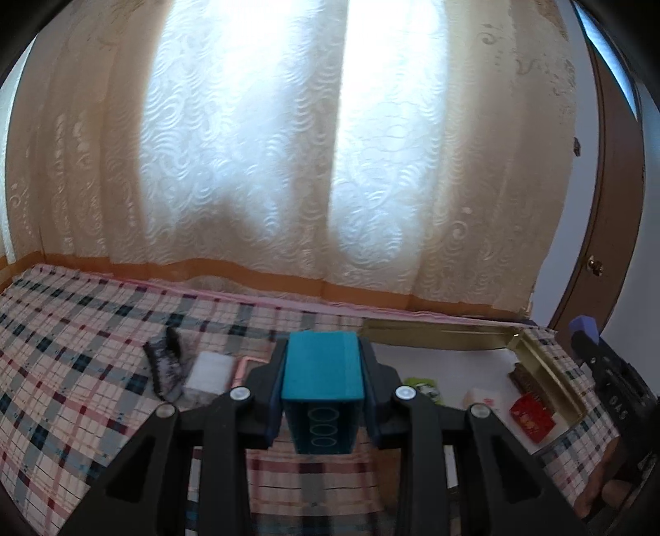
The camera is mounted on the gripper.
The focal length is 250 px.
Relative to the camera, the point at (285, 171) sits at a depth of 11 inches.
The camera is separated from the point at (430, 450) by 2 inches.
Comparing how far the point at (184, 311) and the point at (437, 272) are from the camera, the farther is the point at (437, 272).
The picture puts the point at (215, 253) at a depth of 14 inches.
